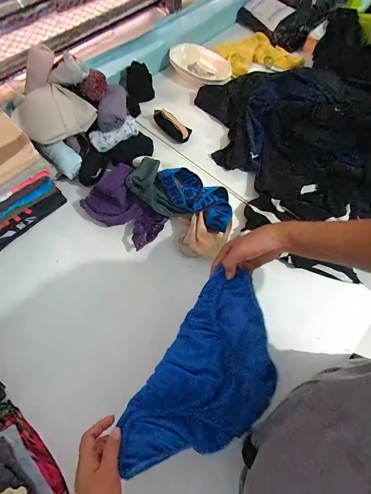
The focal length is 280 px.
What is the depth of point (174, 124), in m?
0.677
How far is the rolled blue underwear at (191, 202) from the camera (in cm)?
55.6
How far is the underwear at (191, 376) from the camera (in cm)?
39.2
